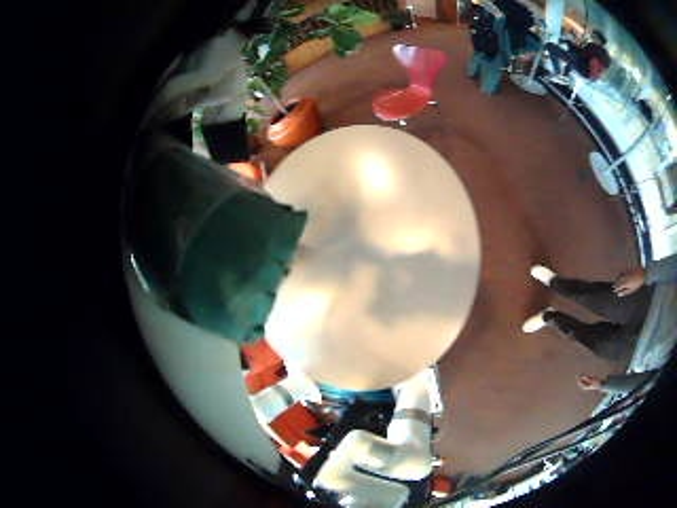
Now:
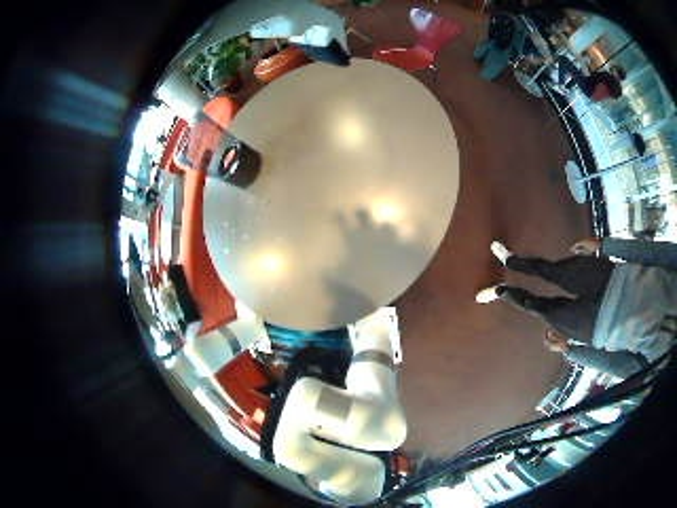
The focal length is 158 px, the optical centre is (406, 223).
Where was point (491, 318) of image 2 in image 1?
[539, 348]
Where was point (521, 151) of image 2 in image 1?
[541, 159]
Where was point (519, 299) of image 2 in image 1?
[563, 329]
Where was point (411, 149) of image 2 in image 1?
[425, 224]
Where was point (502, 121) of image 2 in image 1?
[514, 134]
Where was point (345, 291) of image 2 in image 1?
[384, 362]
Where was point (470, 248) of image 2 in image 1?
[509, 278]
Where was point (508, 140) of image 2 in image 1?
[526, 152]
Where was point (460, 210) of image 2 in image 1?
[492, 241]
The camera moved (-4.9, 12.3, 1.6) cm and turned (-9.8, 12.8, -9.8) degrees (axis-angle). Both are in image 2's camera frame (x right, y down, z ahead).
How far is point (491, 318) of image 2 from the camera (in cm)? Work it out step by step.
Same point in image 1: (539, 348)
Lens distortion: too large to triangulate
Depth by eye ~ 110.8 cm
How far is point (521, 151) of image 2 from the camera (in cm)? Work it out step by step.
Same point in image 1: (541, 159)
Lens distortion: too large to triangulate
Depth by eye ~ 132.3 cm
